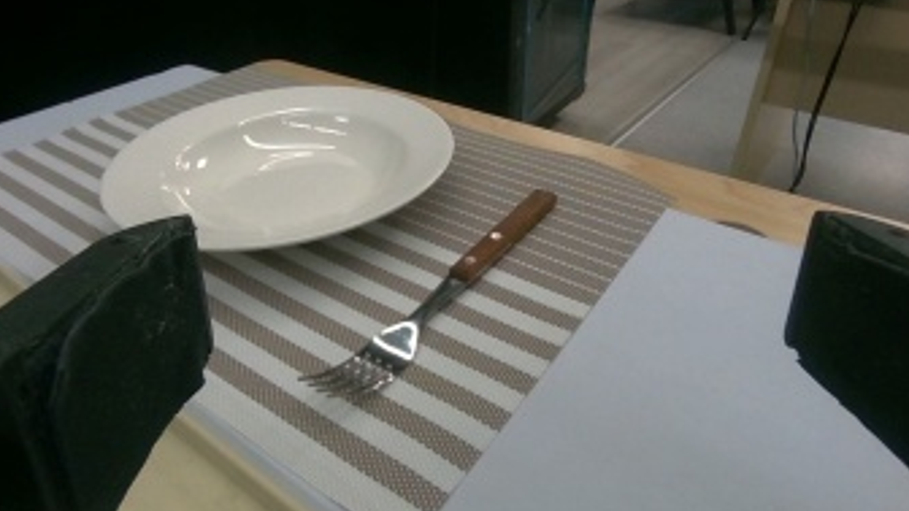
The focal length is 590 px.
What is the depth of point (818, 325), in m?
0.086
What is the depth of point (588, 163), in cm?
42.5
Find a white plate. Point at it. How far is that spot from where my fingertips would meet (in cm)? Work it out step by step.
Where the fingertips would meet: at (503, 280), depth ≈ 11.2 cm
White plate: at (282, 163), depth ≈ 41.5 cm
Ahead = object depth − fingertip depth = 41.5 − 11.2 = 30.3 cm
Right of the fingertips ≈ -13.2 cm
Down from the fingertips ≈ -6.5 cm
Distance = √(ahead² + right² + down²) = √(30.3² + (-13.2)² + (-6.5)²) = 33.7 cm
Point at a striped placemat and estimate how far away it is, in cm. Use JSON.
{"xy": [388, 447], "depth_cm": 23.4}
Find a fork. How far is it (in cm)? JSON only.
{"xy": [371, 369], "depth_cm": 26.8}
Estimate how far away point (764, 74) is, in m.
1.350
